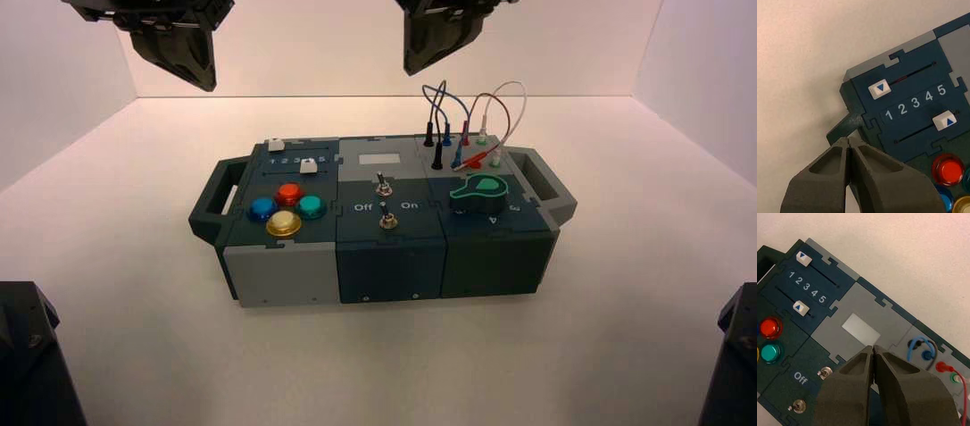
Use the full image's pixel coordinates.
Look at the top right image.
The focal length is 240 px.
Along the viewing direction, how far away is the top slider seen at (879, 89) (centimeters)? Answer: 22.7 cm from the camera.
Going by depth from the camera, is the surface at (846, 19) the nearer one relative to the surface at (875, 140)? (Y/N) Answer: N.
Say the depth of the surface at (828, 166). Measure in centimeters. Answer: Depth: 9.5 cm.
Depth estimate for the red button seen at (948, 169), please. Measure in centimeters. Answer: The red button seen at (948, 169) sits about 24.0 cm away.
